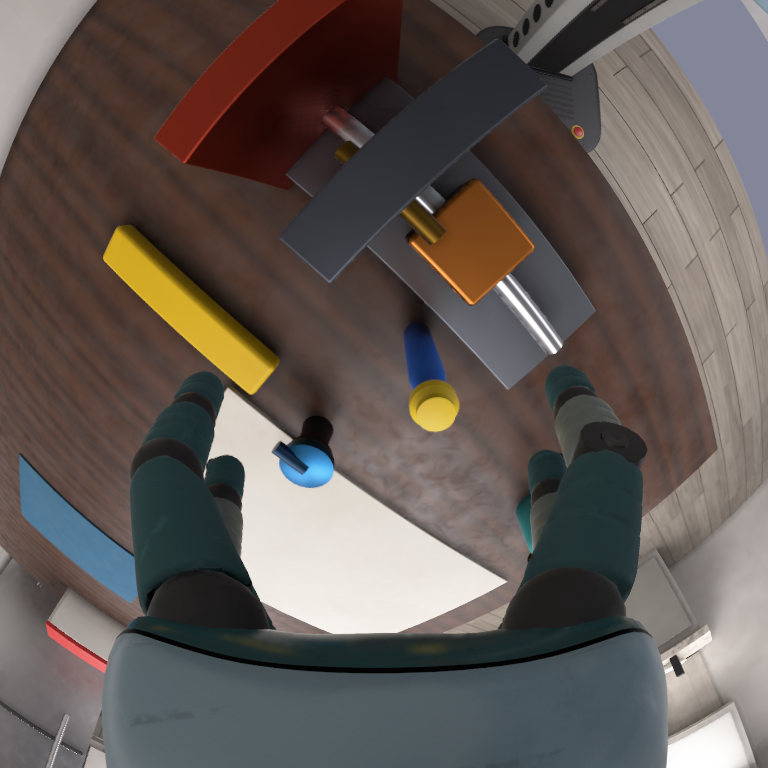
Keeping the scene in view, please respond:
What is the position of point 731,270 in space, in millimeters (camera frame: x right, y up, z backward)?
(1826, 596, -1131)

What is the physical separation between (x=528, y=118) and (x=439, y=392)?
30.6cm

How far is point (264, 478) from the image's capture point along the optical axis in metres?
0.461

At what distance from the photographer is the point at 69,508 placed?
0.542m

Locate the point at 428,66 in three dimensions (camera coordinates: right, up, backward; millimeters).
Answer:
(45, 319, -250)

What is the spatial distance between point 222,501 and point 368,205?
0.141 m

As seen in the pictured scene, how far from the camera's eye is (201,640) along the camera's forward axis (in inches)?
1.12

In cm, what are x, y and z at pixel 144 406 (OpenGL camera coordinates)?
(-34.4, -3.2, -42.4)

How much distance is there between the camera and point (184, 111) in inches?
4.65

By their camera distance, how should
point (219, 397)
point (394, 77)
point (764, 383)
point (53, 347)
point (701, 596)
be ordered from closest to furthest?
point (219, 397)
point (394, 77)
point (53, 347)
point (764, 383)
point (701, 596)

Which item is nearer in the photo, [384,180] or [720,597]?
[384,180]

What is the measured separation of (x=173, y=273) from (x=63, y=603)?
136.9 cm

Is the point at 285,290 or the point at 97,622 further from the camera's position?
the point at 97,622

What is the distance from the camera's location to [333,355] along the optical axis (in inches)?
15.35

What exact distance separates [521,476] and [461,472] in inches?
3.63

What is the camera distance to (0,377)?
40.6 centimetres

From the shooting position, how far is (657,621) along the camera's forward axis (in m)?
1.599

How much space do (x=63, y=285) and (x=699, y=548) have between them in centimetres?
424.6

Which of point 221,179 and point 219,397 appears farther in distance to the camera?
point 221,179

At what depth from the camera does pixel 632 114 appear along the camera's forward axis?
88.9cm

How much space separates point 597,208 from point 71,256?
0.667m

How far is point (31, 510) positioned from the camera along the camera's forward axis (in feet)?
1.888

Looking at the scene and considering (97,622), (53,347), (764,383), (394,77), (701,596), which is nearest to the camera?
(394,77)
